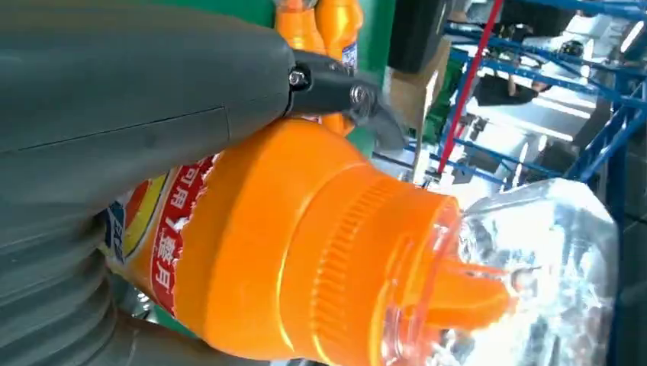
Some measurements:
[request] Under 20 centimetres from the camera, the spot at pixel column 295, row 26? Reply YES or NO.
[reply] NO
